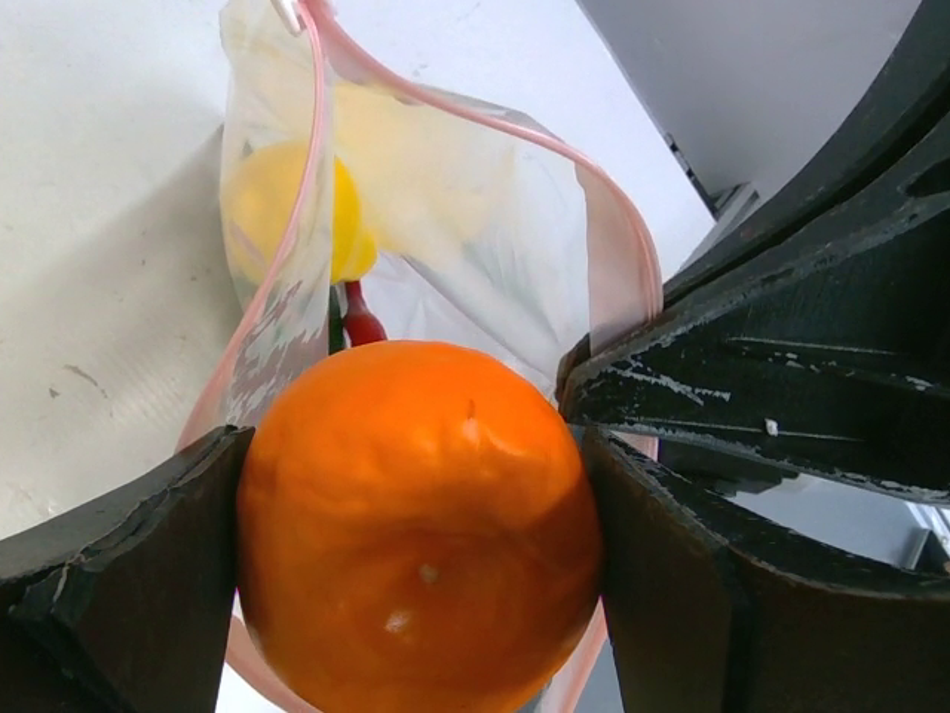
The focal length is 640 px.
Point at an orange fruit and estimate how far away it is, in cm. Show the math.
Pixel: (420, 534)
Edge pixels: (238, 527), (598, 527)
Size in the image = 598 - 238 = 360 px
Actual size ≈ 6.8 cm
Depth = focal length × actual size / size in the image = 640 × 6.8 / 360 = 12.1 cm
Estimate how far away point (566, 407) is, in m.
0.150
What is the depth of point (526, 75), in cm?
52.2
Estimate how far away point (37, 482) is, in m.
0.332
